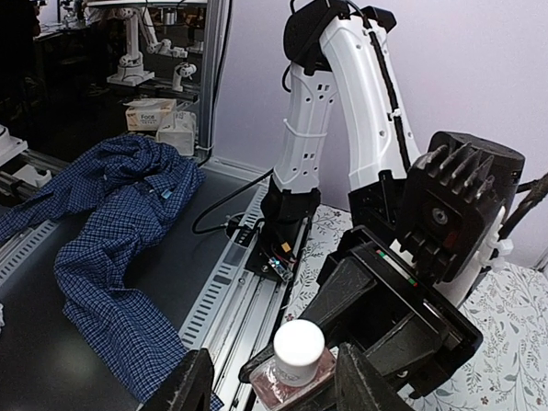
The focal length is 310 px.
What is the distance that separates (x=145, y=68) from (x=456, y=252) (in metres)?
1.335

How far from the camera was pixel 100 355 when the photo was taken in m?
0.358

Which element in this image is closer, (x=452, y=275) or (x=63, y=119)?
(x=452, y=275)

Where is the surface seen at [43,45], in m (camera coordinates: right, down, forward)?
(-2.146, -1.493, 2.108)

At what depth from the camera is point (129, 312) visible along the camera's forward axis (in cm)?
39.4

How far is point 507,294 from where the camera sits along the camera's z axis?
0.572m

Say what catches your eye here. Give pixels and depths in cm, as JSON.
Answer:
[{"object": "cap", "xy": [299, 347], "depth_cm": 8.7}]

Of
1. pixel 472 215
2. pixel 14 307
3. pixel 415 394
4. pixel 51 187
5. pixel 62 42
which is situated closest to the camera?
pixel 472 215

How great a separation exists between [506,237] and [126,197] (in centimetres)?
58.1

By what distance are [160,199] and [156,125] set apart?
1.113ft

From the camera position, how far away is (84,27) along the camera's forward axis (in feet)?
7.854

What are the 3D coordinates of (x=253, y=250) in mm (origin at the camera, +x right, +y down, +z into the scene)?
(-38, 82, 568)

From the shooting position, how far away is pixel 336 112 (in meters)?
0.641

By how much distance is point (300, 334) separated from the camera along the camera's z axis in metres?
0.090

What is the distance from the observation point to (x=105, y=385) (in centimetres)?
33.2

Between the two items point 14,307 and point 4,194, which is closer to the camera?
point 14,307

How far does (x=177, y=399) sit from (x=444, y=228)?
0.102 m

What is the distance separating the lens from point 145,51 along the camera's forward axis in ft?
3.532
